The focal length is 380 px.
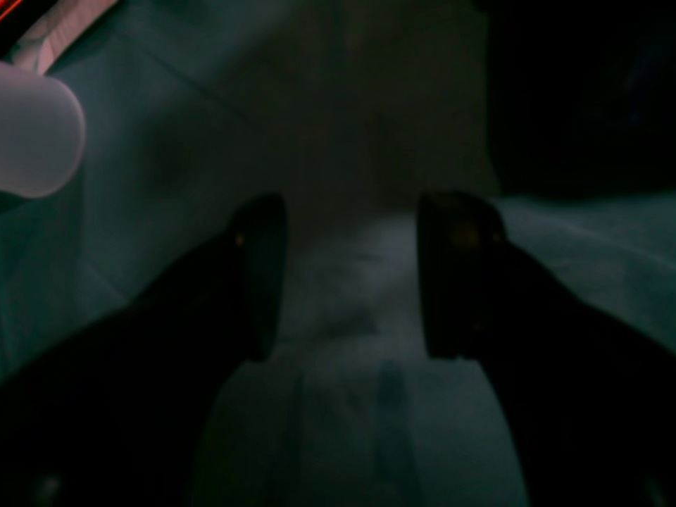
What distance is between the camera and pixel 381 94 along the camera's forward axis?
204 millimetres

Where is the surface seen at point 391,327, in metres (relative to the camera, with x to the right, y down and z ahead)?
(0.029, 0.039, 0.199)

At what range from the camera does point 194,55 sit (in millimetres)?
241

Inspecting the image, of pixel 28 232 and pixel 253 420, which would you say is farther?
pixel 28 232

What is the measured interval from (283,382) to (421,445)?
0.08 meters

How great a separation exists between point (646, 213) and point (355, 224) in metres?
0.14

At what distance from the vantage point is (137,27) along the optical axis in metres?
0.26

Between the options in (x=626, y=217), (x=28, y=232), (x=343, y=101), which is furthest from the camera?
(x=28, y=232)

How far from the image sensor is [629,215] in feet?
0.54

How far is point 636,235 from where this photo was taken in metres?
0.16

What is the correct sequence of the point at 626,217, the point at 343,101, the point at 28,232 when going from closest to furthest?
the point at 626,217
the point at 343,101
the point at 28,232

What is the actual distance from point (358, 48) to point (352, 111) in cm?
3.5

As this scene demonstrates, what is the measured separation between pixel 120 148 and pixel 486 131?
0.23 metres

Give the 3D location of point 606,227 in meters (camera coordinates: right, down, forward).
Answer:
(0.125, -0.012, 0.168)

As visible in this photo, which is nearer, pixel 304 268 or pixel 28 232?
pixel 304 268

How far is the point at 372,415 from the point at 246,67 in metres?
0.21

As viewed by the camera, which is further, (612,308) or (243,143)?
(243,143)

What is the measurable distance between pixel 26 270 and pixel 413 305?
0.887 ft

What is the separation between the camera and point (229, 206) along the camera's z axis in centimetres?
23.1

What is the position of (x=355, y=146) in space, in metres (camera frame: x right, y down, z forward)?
(0.010, -0.058, 0.208)

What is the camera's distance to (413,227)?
19.7 cm

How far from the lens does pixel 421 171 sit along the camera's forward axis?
196mm

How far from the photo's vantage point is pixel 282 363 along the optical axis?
0.22 meters
